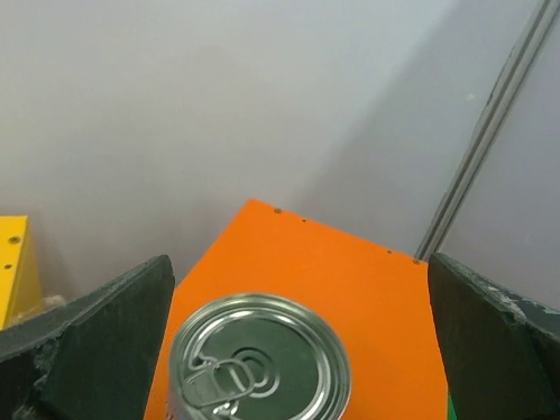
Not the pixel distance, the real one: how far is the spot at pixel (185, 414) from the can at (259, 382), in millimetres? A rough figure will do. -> 35
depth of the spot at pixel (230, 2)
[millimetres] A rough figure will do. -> 445
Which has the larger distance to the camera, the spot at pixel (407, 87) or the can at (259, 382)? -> spot at pixel (407, 87)
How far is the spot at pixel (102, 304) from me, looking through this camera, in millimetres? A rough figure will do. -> 103
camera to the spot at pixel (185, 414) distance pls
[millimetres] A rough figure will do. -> 183
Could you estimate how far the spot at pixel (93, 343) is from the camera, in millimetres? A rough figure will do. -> 96
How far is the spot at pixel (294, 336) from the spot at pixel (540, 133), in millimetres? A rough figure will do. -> 669
